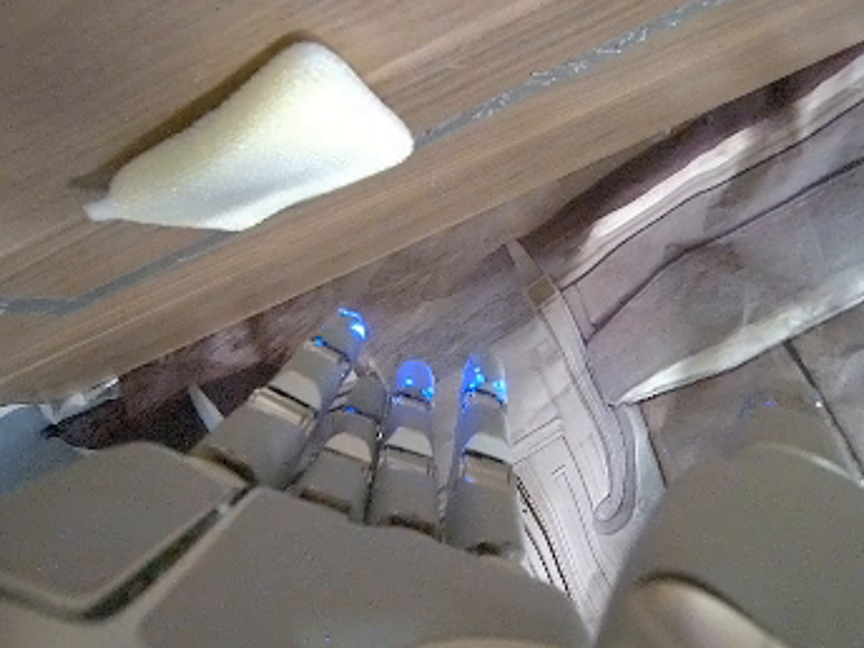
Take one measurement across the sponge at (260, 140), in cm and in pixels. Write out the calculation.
Real span ≈ 10.9 cm
Opposite edges: (87, 215), (371, 93)
Span in pixels = sqrt((371 - 87)^2 + (215 - 93)^2) = 309 px
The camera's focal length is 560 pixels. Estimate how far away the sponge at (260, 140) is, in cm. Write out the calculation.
Depth = focal length * real span / span in pixels = 560 * 10.9 / 309 = 19.8 cm
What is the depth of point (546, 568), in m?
0.56
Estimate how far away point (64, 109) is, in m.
0.16
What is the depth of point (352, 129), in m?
0.21
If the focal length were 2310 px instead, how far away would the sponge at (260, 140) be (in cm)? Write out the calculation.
Depth = focal length * real span / span in pixels = 2310 * 10.9 / 309 = 81.5 cm
